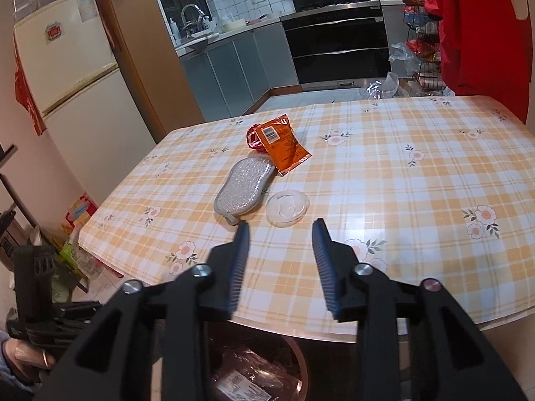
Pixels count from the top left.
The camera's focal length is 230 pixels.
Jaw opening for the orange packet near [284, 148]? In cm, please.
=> ~6.9 centimetres
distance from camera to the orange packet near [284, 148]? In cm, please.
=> ~46.9 centimetres
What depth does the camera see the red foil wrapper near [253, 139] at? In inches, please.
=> ~20.6 inches
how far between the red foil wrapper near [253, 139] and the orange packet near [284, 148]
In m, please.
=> ~0.092 metres
